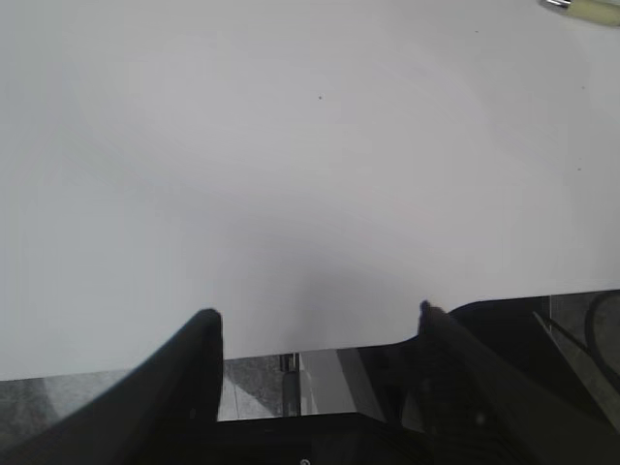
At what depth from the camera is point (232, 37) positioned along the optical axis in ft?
0.989

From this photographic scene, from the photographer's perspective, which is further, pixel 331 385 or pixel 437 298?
pixel 331 385

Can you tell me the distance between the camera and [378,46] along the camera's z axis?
308 mm

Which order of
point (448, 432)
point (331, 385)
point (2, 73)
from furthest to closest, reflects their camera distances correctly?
point (331, 385)
point (2, 73)
point (448, 432)

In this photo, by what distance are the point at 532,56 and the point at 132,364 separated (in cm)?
33.3

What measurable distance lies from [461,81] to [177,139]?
0.617 ft

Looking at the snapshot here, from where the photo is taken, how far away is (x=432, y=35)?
31.0 cm

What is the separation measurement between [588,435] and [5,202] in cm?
33.1

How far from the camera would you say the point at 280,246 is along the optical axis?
1.039 feet

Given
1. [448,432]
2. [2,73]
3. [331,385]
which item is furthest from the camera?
[331,385]

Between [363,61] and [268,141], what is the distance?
80mm

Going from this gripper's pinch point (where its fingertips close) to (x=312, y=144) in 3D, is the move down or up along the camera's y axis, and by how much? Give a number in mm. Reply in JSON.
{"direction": "up", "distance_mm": 79}

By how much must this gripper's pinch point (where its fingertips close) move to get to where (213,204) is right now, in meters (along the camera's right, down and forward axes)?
(-0.065, -0.040, 0.190)

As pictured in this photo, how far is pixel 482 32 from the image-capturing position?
12.29 inches

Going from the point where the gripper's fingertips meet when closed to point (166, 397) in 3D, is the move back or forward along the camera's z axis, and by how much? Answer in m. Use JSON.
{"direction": "back", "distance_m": 0.041}

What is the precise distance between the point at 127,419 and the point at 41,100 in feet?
0.930

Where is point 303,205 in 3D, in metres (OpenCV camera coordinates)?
(-0.004, -0.007, 0.315)

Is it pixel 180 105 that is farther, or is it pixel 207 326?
pixel 180 105

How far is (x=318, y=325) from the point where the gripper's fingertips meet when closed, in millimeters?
208

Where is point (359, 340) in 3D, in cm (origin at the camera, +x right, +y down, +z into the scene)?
(3.4, 8.5, 32.7)

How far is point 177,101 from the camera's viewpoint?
0.303 m

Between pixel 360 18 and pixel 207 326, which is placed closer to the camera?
pixel 207 326

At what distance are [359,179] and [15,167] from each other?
0.217m

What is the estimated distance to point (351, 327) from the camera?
326 mm

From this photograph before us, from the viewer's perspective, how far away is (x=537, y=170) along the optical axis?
0.324m

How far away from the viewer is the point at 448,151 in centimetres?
31.8

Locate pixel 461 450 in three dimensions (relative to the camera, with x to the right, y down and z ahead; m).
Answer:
(0.028, 0.044, 0.090)
